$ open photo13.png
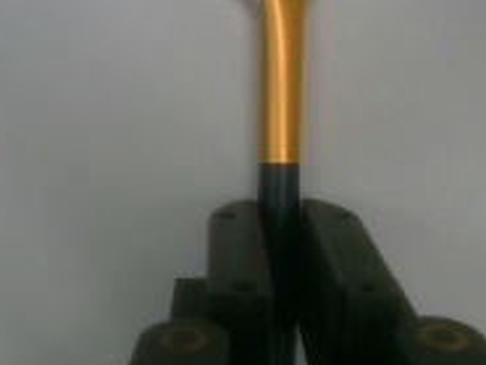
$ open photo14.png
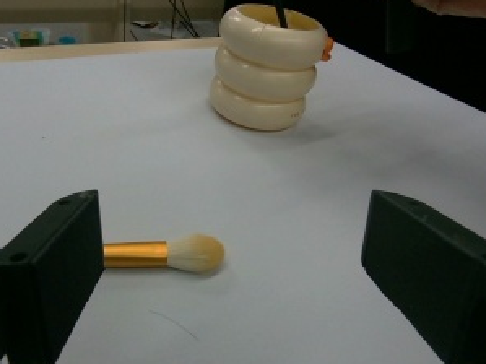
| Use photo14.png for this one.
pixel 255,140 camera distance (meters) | 0.351 |
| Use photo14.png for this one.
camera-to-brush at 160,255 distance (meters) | 0.206 |
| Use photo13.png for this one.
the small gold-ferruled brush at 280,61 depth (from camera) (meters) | 0.099 |
